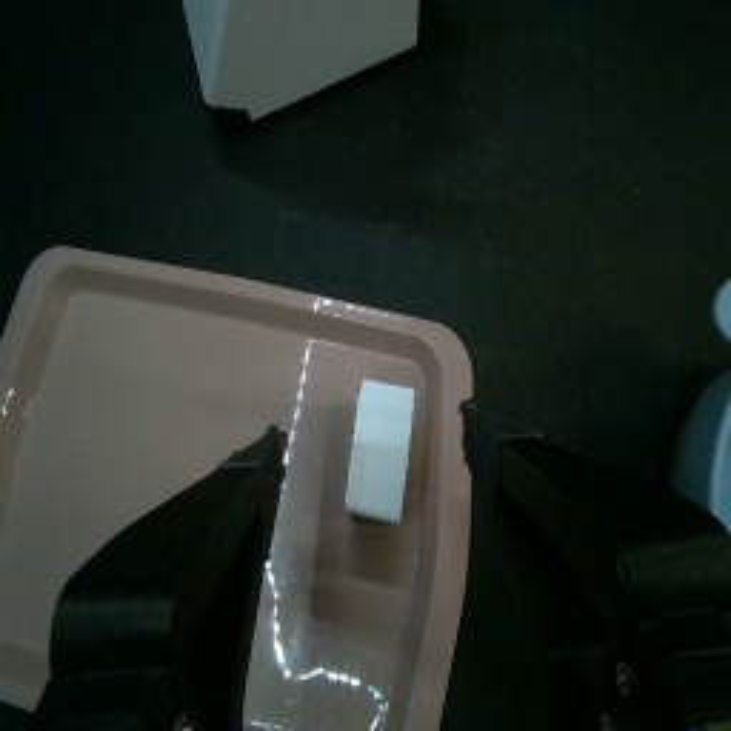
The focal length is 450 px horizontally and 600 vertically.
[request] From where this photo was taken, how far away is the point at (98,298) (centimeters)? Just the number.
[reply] 22.2
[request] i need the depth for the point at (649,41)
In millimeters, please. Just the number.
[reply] 225
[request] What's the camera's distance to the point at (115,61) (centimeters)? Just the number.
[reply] 24.8
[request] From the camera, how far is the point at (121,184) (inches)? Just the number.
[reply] 9.2
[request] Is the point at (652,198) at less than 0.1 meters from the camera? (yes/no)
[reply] no
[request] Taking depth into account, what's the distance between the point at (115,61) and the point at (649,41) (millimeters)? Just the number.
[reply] 285
